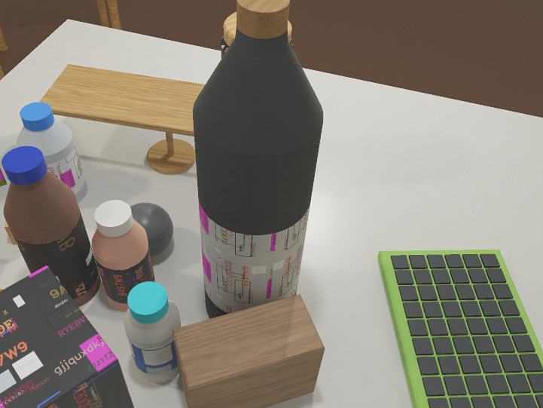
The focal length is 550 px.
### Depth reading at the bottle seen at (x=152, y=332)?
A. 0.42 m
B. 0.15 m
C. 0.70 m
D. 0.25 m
A

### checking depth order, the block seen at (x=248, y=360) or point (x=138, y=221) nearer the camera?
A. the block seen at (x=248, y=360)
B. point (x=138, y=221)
A

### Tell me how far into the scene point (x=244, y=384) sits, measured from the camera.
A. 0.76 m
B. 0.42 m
B

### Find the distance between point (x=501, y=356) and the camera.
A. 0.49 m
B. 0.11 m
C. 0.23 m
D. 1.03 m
A

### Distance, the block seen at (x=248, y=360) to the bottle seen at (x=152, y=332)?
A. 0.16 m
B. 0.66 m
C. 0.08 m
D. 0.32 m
C

